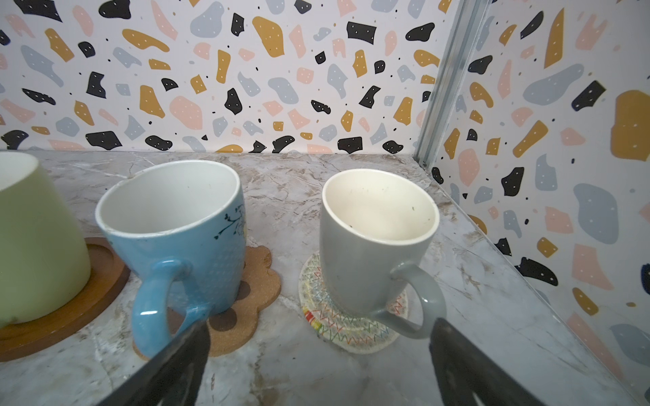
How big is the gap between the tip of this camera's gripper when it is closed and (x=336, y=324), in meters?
0.11

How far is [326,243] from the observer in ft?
0.53

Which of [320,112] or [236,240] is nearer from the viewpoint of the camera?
[236,240]

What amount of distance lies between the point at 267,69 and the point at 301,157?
161 millimetres

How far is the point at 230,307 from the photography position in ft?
0.65

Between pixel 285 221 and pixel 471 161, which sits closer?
pixel 285 221

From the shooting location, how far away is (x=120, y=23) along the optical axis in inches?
14.26

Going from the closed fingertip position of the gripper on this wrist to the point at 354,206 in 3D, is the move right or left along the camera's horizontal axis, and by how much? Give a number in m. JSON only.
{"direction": "right", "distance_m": 0.031}

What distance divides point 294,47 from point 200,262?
15.49 inches

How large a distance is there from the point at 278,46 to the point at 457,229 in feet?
1.31

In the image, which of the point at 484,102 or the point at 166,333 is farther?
the point at 484,102

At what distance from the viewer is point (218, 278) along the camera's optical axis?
0.521ft

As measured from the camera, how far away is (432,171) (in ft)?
1.71

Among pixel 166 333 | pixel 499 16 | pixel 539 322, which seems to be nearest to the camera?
pixel 166 333

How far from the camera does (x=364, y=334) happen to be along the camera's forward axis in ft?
0.62

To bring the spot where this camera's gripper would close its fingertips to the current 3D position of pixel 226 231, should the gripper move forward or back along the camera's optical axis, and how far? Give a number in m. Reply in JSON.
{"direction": "forward", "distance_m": 0.049}

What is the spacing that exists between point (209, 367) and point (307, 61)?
43.7 cm

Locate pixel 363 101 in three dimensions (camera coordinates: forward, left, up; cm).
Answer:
(46.6, -8.8, 19.0)

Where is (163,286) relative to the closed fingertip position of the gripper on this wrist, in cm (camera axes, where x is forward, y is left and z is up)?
(1.9, 7.7, 1.1)

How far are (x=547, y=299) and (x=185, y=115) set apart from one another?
24.99 inches

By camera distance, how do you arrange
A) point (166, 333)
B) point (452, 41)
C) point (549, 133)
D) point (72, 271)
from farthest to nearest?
point (452, 41), point (549, 133), point (72, 271), point (166, 333)

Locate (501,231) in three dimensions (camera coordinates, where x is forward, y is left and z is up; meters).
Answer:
(0.354, -0.281, -0.045)

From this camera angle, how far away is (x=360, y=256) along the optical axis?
5.48 inches

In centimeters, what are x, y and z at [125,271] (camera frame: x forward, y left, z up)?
(22.0, 18.8, -6.4)

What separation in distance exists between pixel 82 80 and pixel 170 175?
1.344 ft

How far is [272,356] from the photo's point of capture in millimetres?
178

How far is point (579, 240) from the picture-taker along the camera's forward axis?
0.26 m
